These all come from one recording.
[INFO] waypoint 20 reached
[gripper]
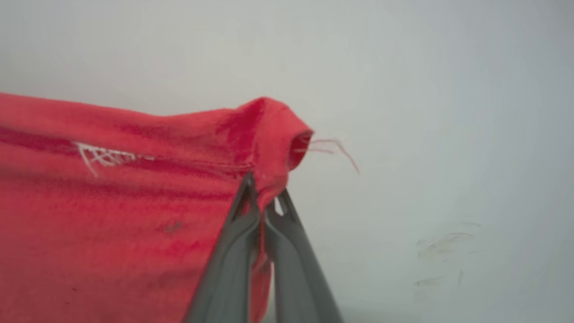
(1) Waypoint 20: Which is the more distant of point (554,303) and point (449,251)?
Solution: point (554,303)
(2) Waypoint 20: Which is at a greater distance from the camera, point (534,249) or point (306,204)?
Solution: point (534,249)
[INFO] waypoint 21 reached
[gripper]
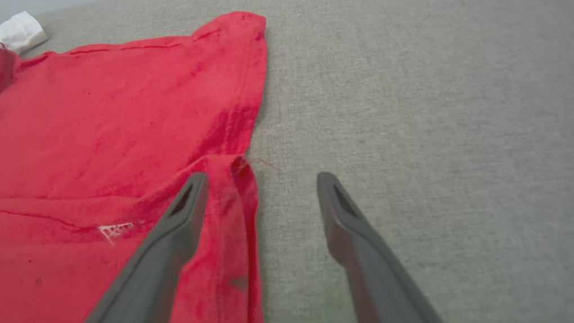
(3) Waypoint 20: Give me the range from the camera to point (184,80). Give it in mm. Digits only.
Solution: 320
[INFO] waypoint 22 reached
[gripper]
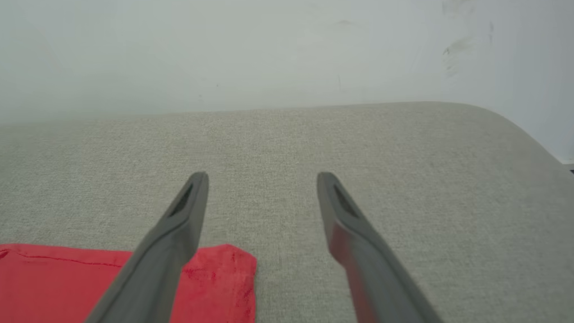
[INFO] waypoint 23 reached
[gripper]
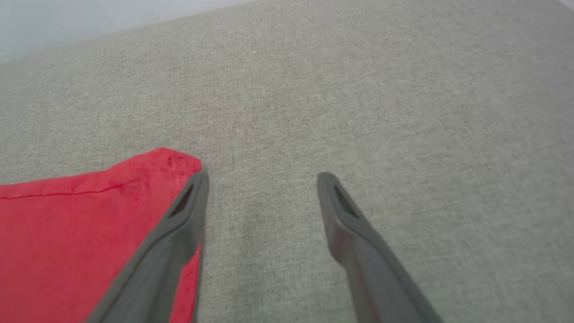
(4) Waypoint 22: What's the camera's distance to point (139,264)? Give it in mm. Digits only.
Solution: 65
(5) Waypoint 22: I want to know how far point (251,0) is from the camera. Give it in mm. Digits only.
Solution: 439
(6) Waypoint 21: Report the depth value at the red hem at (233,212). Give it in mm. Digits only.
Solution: 135
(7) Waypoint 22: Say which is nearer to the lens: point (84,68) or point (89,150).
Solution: point (89,150)
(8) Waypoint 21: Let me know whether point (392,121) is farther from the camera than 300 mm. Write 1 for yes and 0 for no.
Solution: 0
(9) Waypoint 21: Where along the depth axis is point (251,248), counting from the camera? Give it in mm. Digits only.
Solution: 137
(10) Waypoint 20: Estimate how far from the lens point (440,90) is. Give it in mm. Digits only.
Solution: 347
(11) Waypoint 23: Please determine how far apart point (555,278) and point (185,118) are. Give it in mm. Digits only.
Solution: 220
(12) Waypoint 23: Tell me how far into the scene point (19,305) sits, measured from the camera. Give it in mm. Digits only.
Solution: 126
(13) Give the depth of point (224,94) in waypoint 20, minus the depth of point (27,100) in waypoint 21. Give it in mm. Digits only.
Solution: 125
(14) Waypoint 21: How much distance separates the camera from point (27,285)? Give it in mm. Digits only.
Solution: 130
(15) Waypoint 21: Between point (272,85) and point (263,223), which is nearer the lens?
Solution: point (263,223)
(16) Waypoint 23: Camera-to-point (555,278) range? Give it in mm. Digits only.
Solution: 125
